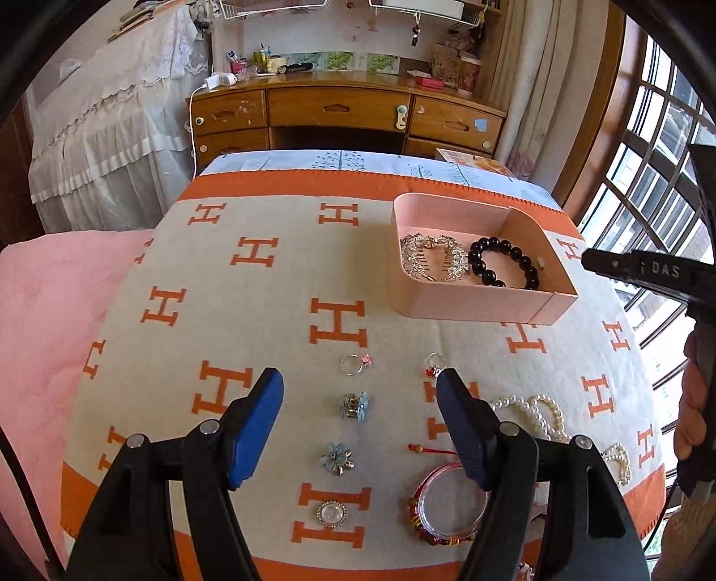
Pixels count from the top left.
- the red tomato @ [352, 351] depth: not in the image
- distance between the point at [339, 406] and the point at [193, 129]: 113.9 centimetres
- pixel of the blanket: [278, 285]
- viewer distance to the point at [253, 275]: 24.8 centimetres
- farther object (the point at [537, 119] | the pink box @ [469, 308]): the point at [537, 119]
